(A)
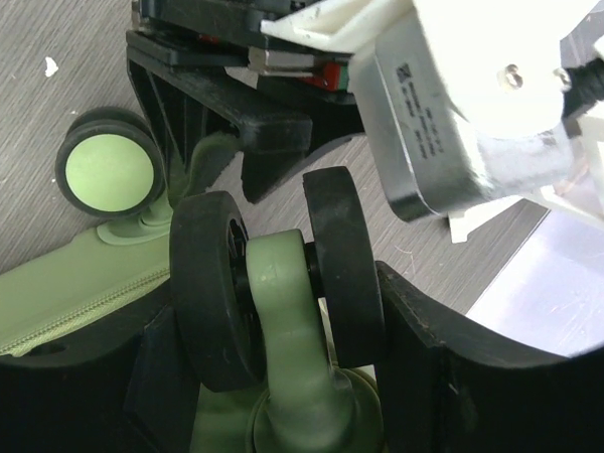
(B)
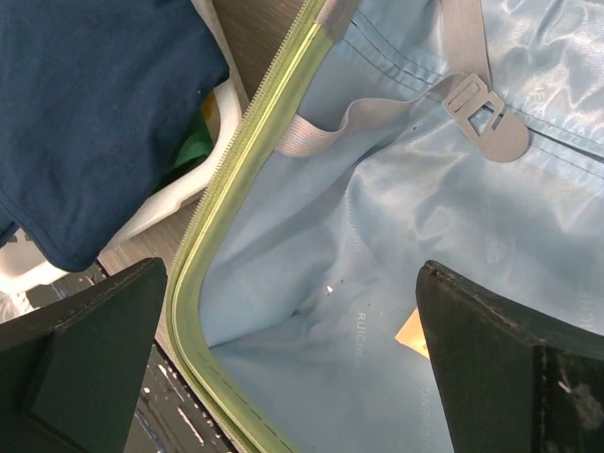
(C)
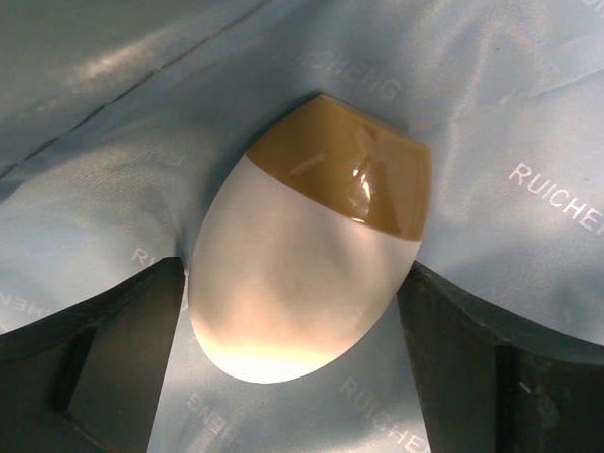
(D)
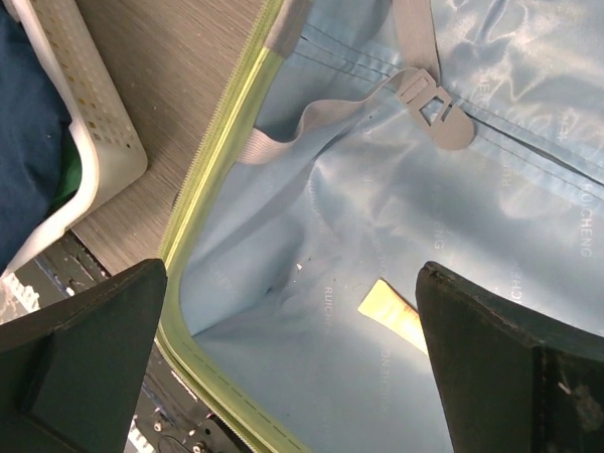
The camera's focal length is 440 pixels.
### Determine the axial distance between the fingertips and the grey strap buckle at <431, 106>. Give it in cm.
Around 16.2 cm forward.

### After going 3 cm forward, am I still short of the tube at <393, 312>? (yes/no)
yes

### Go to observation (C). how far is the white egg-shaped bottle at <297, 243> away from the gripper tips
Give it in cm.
3.1 cm away.

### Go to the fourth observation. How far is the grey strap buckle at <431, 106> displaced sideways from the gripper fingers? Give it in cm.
It comes to 9.4 cm to the right.

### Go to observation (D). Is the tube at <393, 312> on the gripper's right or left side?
I'm going with right.

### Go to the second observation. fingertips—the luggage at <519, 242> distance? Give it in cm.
It's 17.3 cm.

